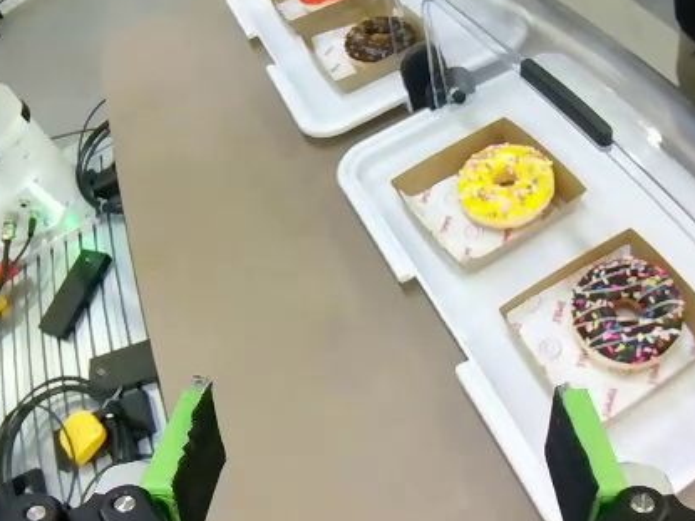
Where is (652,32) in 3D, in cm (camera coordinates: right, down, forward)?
(110.1, -80.9, 188.5)

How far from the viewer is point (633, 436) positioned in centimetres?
40.6

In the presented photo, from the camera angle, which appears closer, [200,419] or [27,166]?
[200,419]

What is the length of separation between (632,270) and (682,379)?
98mm

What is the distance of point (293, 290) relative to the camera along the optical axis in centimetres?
59.3

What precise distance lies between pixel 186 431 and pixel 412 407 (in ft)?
1.288

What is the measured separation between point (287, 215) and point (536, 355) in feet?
1.012

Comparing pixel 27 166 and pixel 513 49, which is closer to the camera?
pixel 513 49

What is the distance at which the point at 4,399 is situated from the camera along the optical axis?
2.629ft

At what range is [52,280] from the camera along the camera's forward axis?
0.910m

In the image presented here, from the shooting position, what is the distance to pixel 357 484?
1.538 ft

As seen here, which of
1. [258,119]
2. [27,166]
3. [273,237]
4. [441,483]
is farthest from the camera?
[27,166]

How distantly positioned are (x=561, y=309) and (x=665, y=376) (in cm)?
10.6

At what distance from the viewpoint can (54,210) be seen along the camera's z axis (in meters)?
0.944

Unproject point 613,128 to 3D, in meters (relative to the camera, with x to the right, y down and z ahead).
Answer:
(0.173, -0.084, 0.361)

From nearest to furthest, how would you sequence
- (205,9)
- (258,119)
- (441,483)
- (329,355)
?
(441,483), (329,355), (258,119), (205,9)

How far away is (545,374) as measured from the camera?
463mm

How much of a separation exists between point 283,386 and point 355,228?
0.581ft

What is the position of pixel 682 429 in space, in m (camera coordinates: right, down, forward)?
(0.245, 0.127, 0.388)

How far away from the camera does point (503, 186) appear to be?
0.575 m

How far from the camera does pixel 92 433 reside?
69.1cm

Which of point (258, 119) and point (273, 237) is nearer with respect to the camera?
point (273, 237)

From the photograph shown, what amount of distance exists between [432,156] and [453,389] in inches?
9.19
